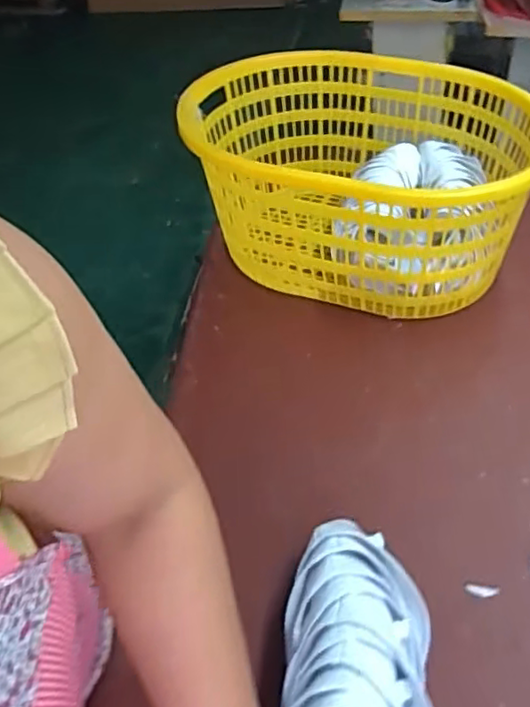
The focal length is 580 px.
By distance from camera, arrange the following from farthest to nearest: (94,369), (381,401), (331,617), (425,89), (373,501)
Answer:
1. (425,89)
2. (381,401)
3. (373,501)
4. (331,617)
5. (94,369)

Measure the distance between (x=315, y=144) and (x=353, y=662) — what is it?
898mm

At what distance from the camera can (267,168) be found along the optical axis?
2.481ft

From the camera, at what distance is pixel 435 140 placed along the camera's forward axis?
3.412 feet

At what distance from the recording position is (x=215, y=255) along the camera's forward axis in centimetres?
107.6

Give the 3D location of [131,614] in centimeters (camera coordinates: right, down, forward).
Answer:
(-7.3, 14.2, 43.5)

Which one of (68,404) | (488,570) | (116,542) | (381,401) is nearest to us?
(68,404)

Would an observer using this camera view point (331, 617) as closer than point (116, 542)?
No

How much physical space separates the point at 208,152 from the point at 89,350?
1.801 ft

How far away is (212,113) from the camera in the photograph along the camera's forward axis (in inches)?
39.84

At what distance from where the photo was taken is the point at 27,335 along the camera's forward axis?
0.728ft

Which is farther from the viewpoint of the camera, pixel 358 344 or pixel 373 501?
pixel 358 344

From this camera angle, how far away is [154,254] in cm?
238.1

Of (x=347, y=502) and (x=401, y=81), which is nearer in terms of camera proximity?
(x=347, y=502)

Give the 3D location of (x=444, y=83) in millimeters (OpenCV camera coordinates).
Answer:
(333, -505, 967)

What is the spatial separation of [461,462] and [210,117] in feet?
2.29

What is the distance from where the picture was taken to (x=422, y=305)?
91.3 centimetres

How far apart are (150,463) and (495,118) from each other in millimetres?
867

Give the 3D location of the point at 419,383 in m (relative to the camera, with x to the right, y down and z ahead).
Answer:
(0.233, 0.032, 0.890)

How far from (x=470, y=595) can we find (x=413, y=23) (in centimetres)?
189.5

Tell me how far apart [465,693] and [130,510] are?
17.13 inches

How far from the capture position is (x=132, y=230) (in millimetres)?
2483

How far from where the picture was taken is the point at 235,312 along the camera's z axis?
1.02 m
